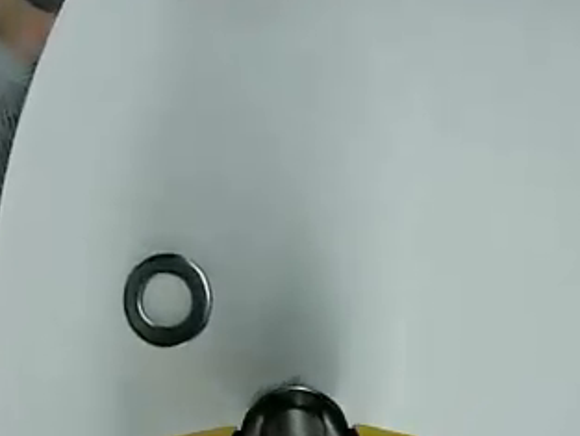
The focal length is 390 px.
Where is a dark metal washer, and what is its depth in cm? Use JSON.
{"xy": [163, 264], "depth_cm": 14.9}
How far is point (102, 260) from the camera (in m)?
0.152
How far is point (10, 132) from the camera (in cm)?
17.2
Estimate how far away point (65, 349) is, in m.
0.147
